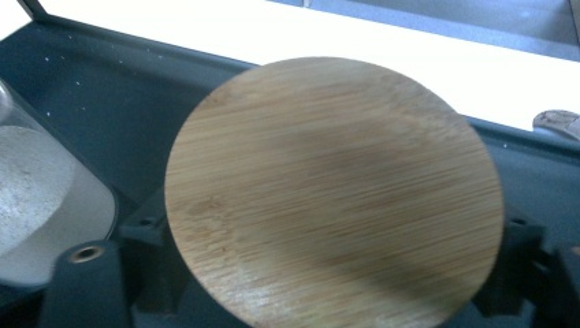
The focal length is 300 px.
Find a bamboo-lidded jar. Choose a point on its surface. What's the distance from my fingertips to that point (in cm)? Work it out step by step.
Where the fingertips would meet: pixel (312, 181), depth ≈ 11.2 cm
Bamboo-lidded jar: pixel (334, 190), depth ≈ 5.2 cm
Forward = object depth - fingertip depth = 5.2 - 11.2 = -6.0 cm
Right of the fingertips ≈ -0.1 cm
Down from the fingertips ≈ -0.2 cm
Straight-line distance = sqrt(forward^2 + right^2 + down^2) = sqrt((-6.0)^2 + (-0.1)^2 + (-0.2)^2) = 6.0 cm
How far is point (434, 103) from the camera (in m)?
0.062
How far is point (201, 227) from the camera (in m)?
0.050
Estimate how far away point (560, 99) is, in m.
0.213
